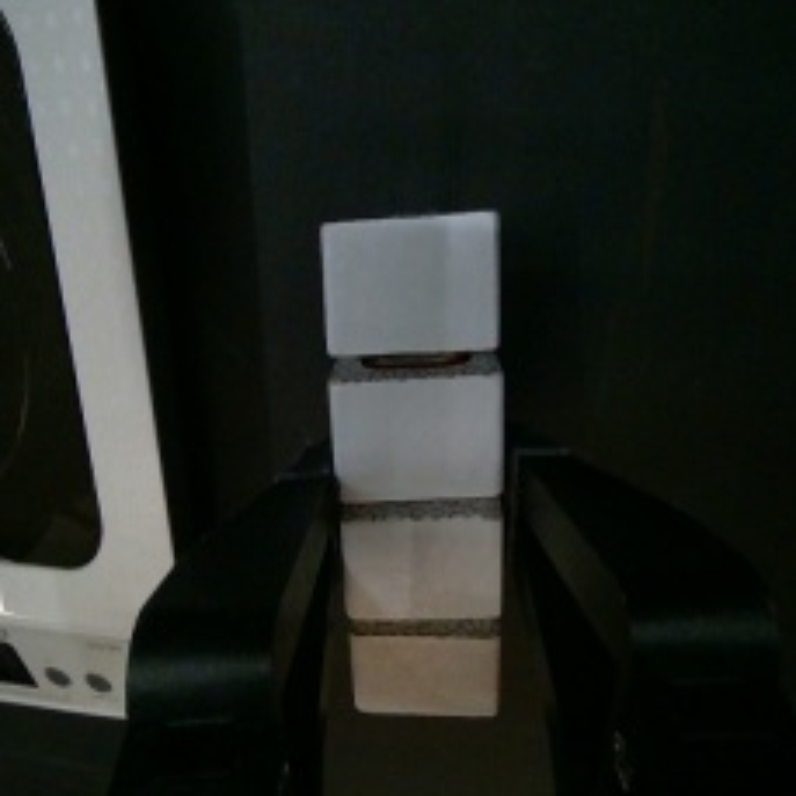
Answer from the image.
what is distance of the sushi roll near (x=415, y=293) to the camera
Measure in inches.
4.3

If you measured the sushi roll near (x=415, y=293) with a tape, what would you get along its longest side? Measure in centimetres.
3.4

